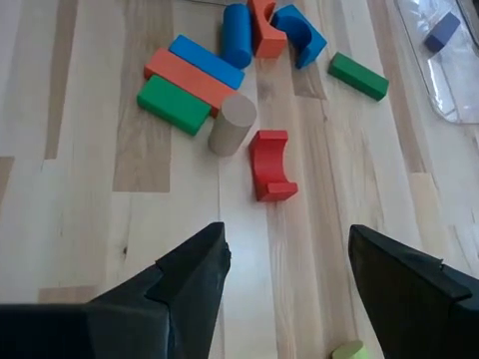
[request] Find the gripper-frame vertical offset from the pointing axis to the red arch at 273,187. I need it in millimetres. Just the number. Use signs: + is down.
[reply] 48
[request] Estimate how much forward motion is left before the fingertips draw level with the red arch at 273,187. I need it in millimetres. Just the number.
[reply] 164
